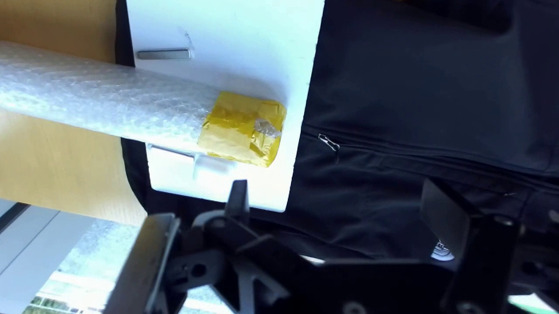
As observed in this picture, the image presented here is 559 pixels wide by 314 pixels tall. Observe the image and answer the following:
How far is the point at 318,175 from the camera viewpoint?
421 mm

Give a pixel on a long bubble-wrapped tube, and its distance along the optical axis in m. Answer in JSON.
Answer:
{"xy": [95, 95], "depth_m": 0.313}

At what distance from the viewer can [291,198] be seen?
448 millimetres

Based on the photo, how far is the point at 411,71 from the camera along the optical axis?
329 millimetres

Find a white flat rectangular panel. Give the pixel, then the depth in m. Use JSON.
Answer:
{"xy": [271, 43], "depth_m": 0.333}

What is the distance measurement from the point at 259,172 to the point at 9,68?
0.28 metres

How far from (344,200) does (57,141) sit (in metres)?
0.41

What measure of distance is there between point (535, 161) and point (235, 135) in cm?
33.6

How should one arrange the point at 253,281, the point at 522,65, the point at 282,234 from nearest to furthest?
the point at 253,281
the point at 522,65
the point at 282,234

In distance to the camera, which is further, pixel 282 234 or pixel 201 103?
pixel 282 234

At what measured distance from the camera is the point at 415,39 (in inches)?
12.15

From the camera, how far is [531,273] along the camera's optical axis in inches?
4.20

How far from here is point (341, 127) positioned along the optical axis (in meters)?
0.38

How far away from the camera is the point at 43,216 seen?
830mm

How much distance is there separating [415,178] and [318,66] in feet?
0.62

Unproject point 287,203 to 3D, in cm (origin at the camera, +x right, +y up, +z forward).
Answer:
(0.7, -6.6, 45.4)

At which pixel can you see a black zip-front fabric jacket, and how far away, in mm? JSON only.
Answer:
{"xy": [419, 87], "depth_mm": 338}

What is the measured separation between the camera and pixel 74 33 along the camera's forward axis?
0.36 m

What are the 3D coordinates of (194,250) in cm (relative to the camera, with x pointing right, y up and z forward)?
(-2.9, -3.1, 10.7)

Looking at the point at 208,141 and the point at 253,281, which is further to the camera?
the point at 208,141
